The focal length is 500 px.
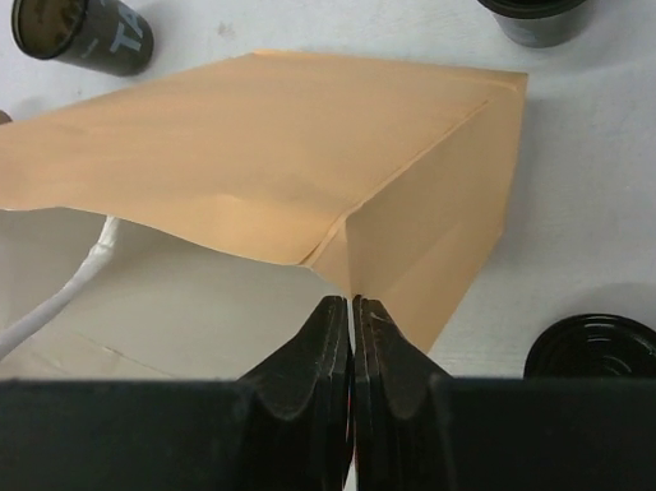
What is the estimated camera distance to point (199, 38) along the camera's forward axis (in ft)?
1.576

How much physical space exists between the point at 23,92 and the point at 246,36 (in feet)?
1.009

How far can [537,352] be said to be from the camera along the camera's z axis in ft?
1.002

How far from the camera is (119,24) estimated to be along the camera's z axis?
1.476ft

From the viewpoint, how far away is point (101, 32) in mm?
434

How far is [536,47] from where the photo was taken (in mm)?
347

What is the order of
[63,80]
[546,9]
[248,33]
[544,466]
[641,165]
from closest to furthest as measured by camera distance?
[544,466] < [546,9] < [641,165] < [248,33] < [63,80]

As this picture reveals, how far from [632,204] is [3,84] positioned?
67.5cm

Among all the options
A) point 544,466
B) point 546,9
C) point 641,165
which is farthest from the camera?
point 641,165

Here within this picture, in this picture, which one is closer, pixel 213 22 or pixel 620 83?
pixel 620 83

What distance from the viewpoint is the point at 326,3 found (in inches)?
16.64

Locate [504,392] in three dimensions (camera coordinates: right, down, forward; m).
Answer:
(0.012, 0.010, 0.033)

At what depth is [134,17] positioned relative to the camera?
1.557 ft

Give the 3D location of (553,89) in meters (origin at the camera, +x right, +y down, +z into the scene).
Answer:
(0.160, -0.110, 0.342)

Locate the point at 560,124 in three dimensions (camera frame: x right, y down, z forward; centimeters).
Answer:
(16.4, -8.5, 34.0)

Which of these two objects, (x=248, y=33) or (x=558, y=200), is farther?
(x=248, y=33)

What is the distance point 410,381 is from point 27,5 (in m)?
0.522

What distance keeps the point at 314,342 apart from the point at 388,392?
0.029 metres

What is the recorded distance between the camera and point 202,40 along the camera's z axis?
479 millimetres

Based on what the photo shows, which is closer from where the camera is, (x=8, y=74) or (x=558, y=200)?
(x=558, y=200)

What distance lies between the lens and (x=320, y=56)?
41.5 cm

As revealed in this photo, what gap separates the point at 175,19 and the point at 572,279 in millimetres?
433

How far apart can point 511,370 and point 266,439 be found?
343 millimetres
